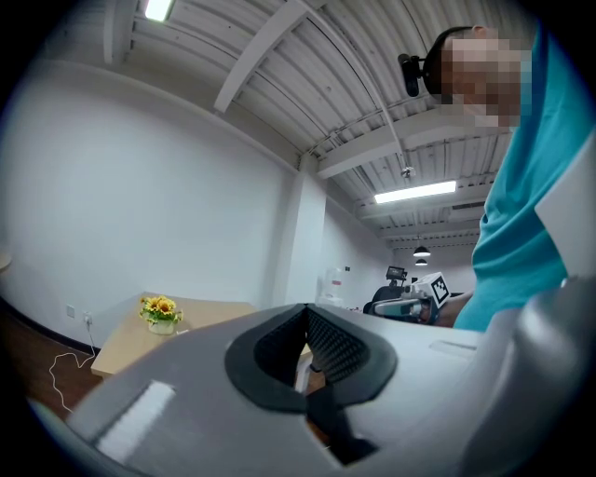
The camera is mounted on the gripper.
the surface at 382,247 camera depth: 181.6 in
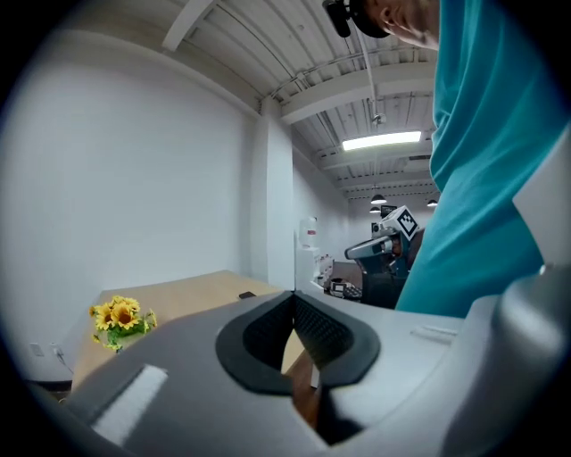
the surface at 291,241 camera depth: 65.2 in
